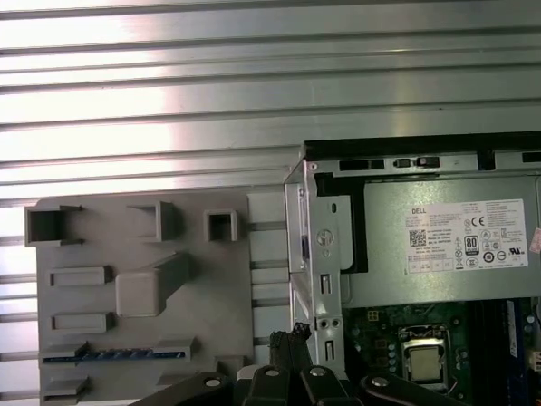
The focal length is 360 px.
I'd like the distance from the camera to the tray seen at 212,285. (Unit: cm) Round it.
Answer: Looks like 37 cm.
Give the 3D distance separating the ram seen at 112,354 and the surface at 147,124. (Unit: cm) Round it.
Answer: Around 24 cm, point to point.
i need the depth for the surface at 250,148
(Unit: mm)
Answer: 381 mm from the camera.
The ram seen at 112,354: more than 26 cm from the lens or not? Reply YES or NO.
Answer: YES
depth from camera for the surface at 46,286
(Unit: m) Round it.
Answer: Roughly 0.36 m from the viewpoint.
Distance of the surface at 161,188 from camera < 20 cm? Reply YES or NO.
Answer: NO
